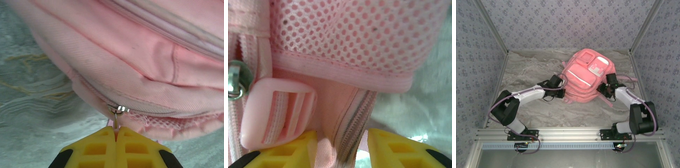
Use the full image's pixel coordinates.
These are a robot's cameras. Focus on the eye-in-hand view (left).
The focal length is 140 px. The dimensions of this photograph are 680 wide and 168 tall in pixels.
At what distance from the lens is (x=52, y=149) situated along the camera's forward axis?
0.128m

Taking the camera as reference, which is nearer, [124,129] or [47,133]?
[124,129]

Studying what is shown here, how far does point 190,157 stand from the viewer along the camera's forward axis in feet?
0.581

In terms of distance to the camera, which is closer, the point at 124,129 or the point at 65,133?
the point at 124,129

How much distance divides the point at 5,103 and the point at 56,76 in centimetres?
4.7

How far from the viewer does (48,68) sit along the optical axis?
126 mm

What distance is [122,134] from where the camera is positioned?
79mm

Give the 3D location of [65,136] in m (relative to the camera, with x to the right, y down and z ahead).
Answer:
(-0.047, 0.051, 0.131)

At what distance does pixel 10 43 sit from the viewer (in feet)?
0.383

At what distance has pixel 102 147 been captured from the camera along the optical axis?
0.071 m

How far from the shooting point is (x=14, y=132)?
4.68 inches

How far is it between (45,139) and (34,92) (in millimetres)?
45

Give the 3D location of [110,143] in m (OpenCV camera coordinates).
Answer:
(-0.001, 0.030, 0.069)

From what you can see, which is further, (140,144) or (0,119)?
(0,119)

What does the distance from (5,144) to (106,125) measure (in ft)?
0.294

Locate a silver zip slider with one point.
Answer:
(118, 109)

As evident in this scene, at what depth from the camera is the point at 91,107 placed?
0.138m

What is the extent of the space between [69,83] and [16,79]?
45 millimetres
